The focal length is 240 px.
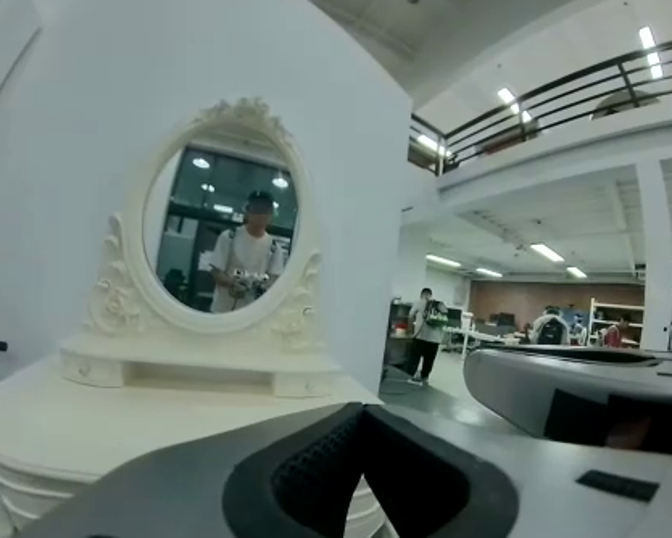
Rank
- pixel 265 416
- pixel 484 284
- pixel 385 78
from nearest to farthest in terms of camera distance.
1. pixel 265 416
2. pixel 385 78
3. pixel 484 284

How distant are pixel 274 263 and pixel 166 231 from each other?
326mm

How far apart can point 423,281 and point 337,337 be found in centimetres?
412.3

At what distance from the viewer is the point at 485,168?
2469mm

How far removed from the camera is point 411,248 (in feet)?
14.678

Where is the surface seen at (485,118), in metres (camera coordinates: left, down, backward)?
(-2.058, -2.175, -2.787)

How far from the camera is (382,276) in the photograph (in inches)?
36.36

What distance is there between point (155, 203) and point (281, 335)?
0.525m

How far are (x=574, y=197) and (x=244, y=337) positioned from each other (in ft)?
11.490

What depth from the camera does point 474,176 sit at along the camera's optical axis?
8.531 feet

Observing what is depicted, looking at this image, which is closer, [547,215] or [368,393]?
[368,393]

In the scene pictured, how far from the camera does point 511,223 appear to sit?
11.209ft

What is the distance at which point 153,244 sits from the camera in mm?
601

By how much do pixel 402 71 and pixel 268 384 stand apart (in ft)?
17.253

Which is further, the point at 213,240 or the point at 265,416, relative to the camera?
the point at 213,240

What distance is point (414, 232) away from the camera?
14.573 feet

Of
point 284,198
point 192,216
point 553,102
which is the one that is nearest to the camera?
point 192,216

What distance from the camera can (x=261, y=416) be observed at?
48.8cm

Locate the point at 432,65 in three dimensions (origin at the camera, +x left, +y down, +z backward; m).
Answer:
(-1.581, -3.572, -3.354)

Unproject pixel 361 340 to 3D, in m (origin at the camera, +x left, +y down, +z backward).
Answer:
(-0.093, 0.265, -0.868)

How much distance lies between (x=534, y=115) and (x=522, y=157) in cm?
80.8

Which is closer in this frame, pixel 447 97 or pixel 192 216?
pixel 192 216

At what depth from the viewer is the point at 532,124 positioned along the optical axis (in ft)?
7.000
